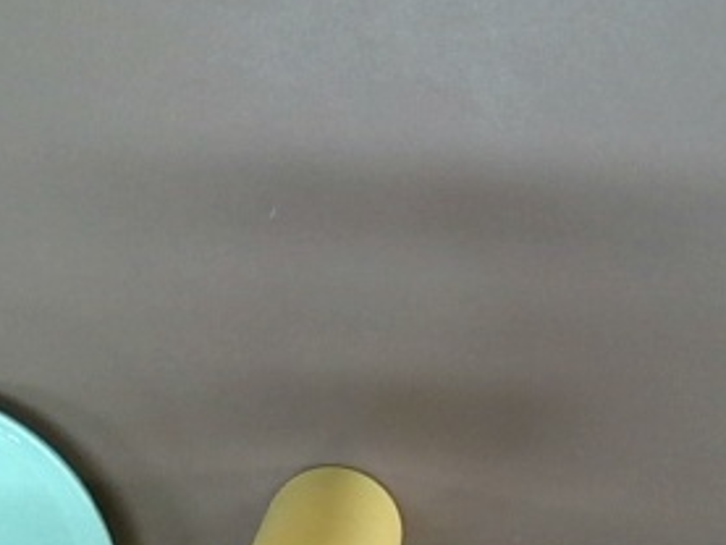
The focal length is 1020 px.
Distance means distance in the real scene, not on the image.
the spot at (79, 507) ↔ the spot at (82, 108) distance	17.9 centimeters
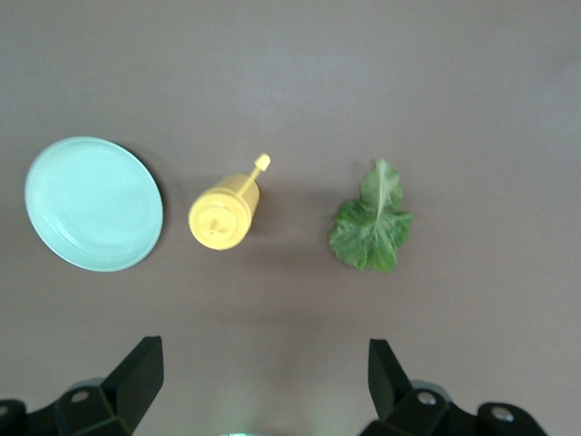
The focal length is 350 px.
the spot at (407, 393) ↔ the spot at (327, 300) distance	46.4 centimeters
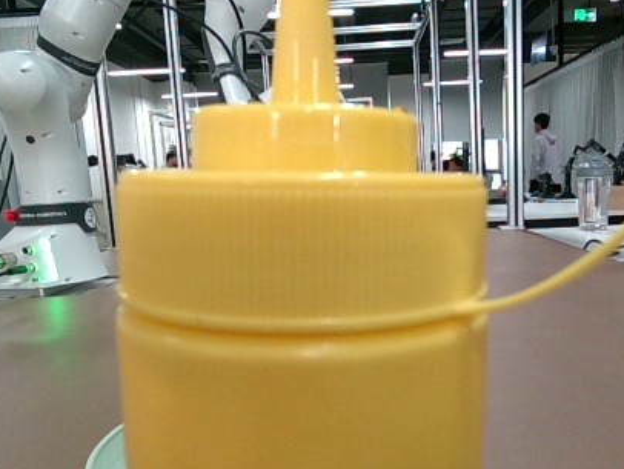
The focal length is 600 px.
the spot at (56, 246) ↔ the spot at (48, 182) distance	11.0 centimeters
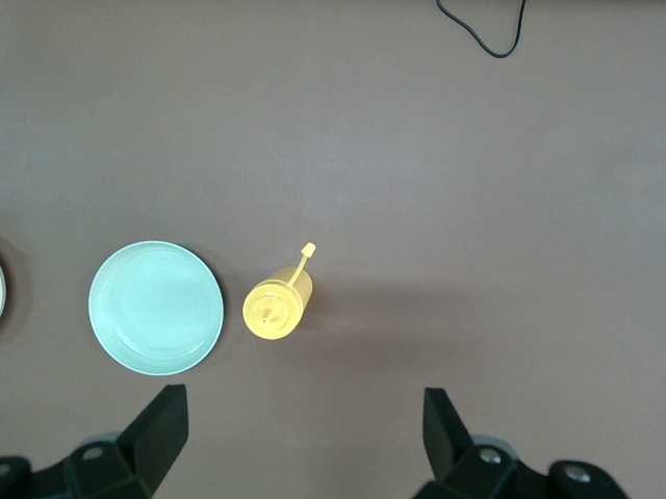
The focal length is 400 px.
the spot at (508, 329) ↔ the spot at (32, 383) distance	73.1 centimeters
